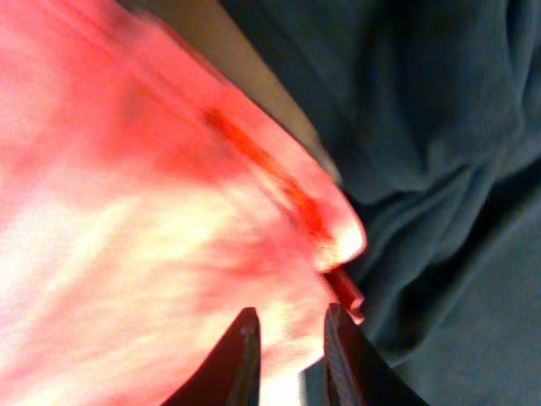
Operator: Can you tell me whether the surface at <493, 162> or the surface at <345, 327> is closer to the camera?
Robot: the surface at <345, 327>
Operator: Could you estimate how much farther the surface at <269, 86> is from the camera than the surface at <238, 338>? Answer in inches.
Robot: approximately 2.9 inches
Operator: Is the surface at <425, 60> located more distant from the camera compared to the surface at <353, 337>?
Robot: yep
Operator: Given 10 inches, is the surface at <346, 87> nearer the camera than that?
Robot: yep
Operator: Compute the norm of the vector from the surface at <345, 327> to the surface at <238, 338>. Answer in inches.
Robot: approximately 0.9 inches
